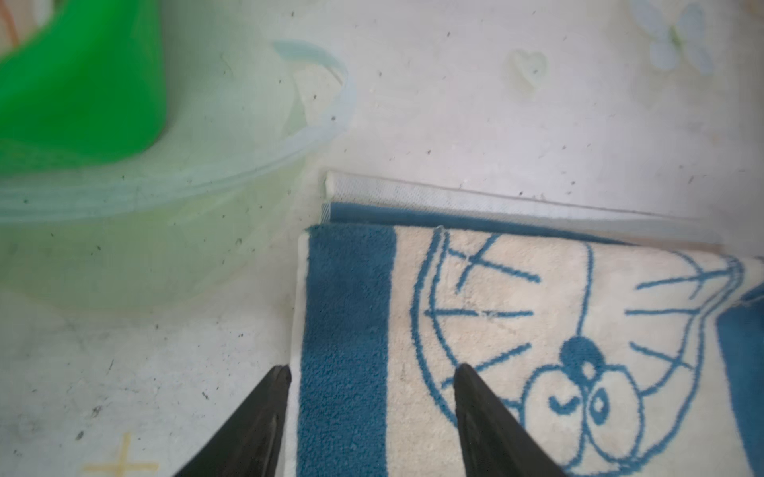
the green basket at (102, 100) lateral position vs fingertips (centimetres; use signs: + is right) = -10.7
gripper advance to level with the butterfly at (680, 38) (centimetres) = 26.3
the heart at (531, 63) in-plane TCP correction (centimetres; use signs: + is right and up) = 14.1, 10.4
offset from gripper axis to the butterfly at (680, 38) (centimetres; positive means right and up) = 32.1, 12.8
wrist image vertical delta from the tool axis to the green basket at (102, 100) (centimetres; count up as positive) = 8.3
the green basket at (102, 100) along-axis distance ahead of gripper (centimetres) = 5.8
